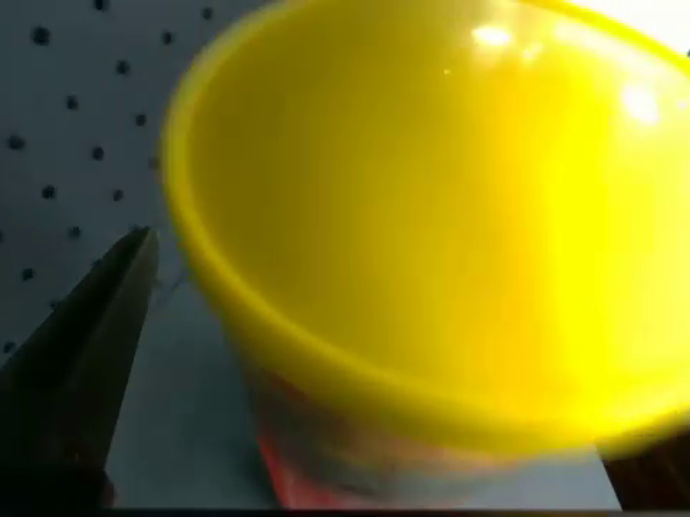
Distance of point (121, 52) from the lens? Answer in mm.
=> approximately 177 mm
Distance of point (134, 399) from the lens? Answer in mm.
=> approximately 234 mm
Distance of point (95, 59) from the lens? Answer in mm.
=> approximately 168 mm
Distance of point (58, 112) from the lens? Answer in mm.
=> approximately 163 mm
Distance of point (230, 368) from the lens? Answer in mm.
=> approximately 249 mm
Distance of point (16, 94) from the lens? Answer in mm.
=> approximately 147 mm
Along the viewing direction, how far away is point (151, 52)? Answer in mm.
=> approximately 190 mm
